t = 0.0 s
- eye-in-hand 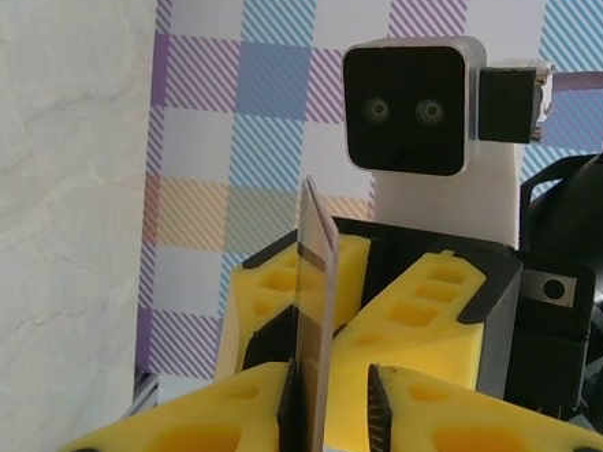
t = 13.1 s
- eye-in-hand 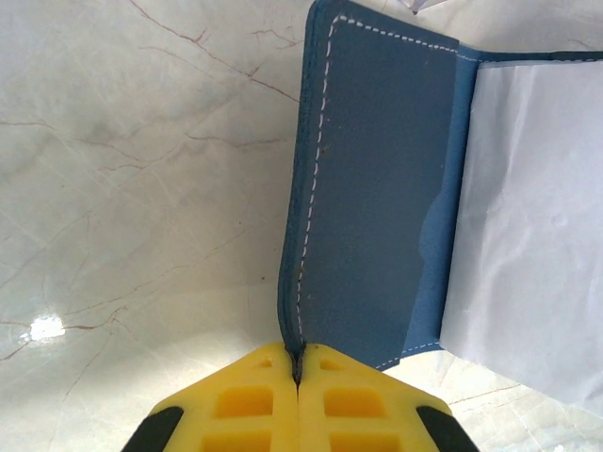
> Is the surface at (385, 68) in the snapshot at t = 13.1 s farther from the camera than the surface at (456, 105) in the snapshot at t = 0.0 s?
nope
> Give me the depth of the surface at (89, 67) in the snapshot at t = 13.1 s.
approx. 3.2 in
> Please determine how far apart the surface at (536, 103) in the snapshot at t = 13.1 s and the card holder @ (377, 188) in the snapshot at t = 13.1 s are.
approx. 1.8 in
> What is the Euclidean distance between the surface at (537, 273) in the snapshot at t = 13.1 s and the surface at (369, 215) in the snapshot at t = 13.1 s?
approx. 2.0 in
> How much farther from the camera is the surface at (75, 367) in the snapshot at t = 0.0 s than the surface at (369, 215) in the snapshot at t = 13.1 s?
16.2 in
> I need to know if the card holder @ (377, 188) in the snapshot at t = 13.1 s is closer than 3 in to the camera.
nope
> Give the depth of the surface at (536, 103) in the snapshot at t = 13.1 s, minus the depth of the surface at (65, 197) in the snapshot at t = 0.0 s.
-14.2 in
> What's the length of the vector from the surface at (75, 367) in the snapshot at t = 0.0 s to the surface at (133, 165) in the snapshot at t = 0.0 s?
approx. 8.1 in
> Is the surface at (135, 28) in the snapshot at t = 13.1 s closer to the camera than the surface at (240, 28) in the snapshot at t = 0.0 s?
yep
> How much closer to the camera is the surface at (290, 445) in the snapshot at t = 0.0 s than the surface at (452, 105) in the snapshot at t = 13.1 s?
1.3 in
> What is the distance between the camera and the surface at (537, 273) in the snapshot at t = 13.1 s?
approx. 4.1 in
